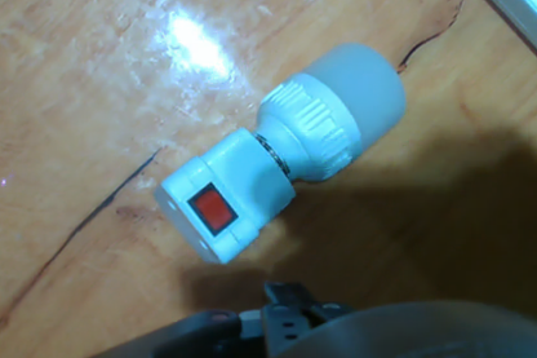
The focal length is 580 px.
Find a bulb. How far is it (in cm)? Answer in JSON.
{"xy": [327, 114], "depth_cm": 25.3}
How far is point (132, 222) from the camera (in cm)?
31.8
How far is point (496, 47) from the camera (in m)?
0.30
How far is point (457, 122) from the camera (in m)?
0.30
